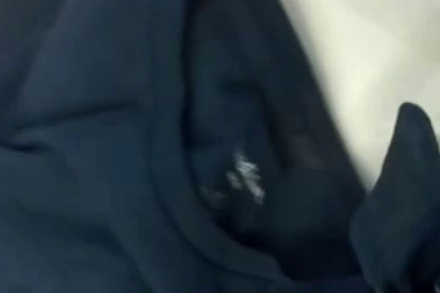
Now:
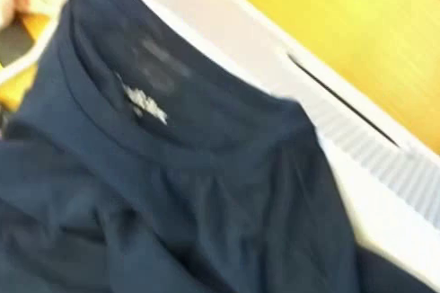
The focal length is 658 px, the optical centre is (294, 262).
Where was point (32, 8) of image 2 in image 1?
out of view
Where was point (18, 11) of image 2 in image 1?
out of view
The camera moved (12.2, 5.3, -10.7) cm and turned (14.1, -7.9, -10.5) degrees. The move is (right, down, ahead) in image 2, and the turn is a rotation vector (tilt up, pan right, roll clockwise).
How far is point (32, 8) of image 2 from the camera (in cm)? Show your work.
In image 1: out of view, so can't triangulate
Depth by eye ≈ 50.6 cm
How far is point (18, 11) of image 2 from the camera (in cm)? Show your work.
In image 1: out of view, so can't triangulate
Depth by eye ≈ 52.7 cm
